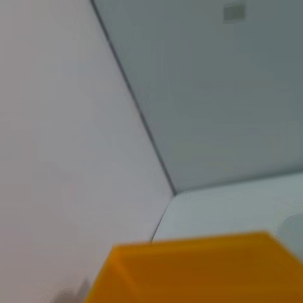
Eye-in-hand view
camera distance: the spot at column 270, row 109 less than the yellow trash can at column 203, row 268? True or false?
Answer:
False.
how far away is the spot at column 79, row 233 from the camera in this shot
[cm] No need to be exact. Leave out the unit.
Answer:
52
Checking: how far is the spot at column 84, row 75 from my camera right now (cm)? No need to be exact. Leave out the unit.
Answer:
58
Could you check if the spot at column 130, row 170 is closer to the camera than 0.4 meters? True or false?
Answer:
False.
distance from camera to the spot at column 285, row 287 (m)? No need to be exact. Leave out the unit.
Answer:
0.39
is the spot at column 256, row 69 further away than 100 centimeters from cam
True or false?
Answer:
False.
